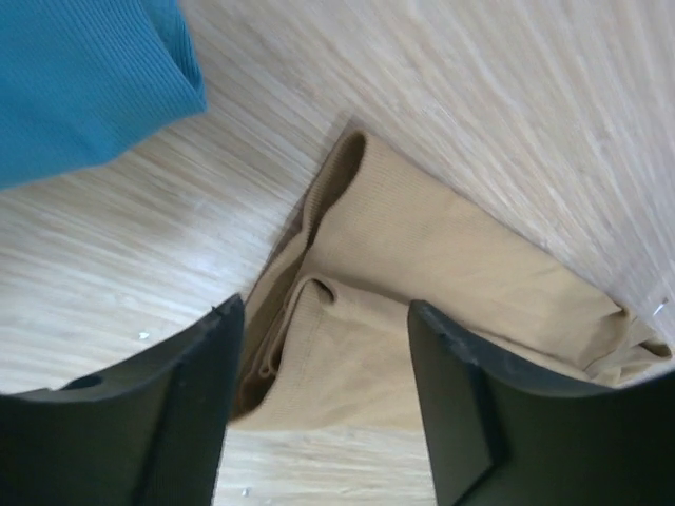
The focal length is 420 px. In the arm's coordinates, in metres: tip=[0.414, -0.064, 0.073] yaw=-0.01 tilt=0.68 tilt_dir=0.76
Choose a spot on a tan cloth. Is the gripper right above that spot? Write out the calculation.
Tan cloth: pixel (387, 237)
Spot straight below the gripper: (269, 251)
Offset right in the picture ≈ 0.068 m
Offset up in the picture ≈ -0.006 m, after correcting for the viewing angle (in raw pixels, the point is above the landing spot)
Picture right, in the arm's axes = (cos(yaw), sin(yaw)) = (cos(-0.01), sin(-0.01)) = (1.000, -0.010)
Picture up, in the arm's axes = (-sin(yaw), cos(yaw)) = (0.010, 1.000)
Move = offset right × picture right + offset up × picture up = 0.068 × (1.000, -0.010) + (-0.006) × (0.010, 1.000) = (0.068, -0.007) m
Goal = tip + move = (0.414, -0.064) + (0.068, -0.007) = (0.482, -0.071) m
Distance to move = √(0.068² + (-0.007)²) = 0.068 m
Lined up (within 0.02 m)? 0.068 ≥ 0.02, so no
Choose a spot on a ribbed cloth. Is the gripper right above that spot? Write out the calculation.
Ribbed cloth: pixel (99, 73)
Spot straight below the gripper: (269, 251)
Offset right in the picture ≈ -0.057 m
Offset up in the picture ≈ 0.076 m
Picture right, in the arm's axes = (cos(yaw), sin(yaw)) = (cos(-0.01), sin(-0.01)) = (1.000, -0.010)
Picture up, in the arm's axes = (-sin(yaw), cos(yaw)) = (0.010, 1.000)
Move = offset right × picture right + offset up × picture up = -0.057 × (1.000, -0.010) + 0.076 × (0.010, 1.000) = (-0.056, 0.077) m
Goal = tip + move = (0.414, -0.064) + (-0.056, 0.077) = (0.358, 0.013) m
Distance to move = √((-0.056)² + 0.077²) = 0.095 m
Lined up (within 0.02 m)? 0.095 ≥ 0.02, so no
